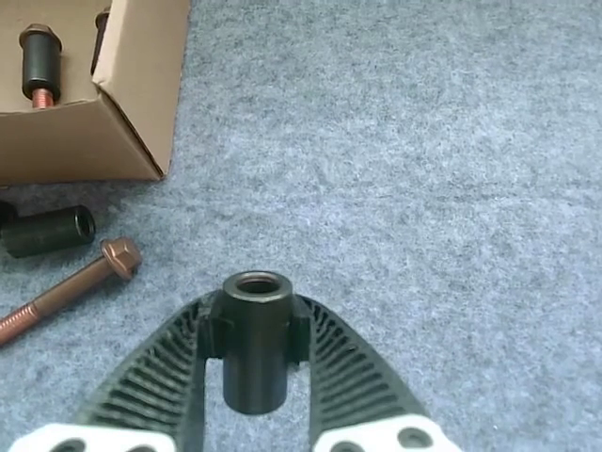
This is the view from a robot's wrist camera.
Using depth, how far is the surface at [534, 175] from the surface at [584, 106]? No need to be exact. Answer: Roughly 5 cm in a straight line.
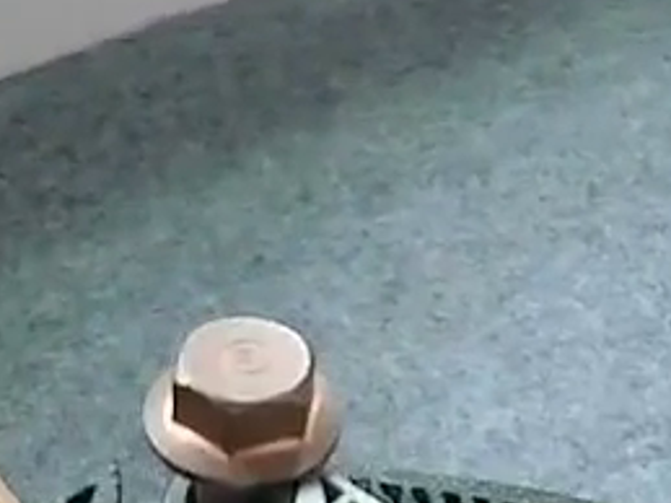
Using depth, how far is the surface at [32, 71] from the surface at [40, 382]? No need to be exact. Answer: Roughly 17 cm in a straight line.
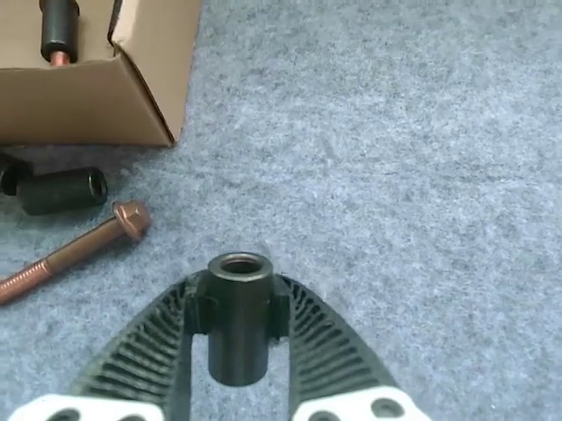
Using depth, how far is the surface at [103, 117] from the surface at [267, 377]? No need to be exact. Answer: Roughly 13 cm in a straight line.
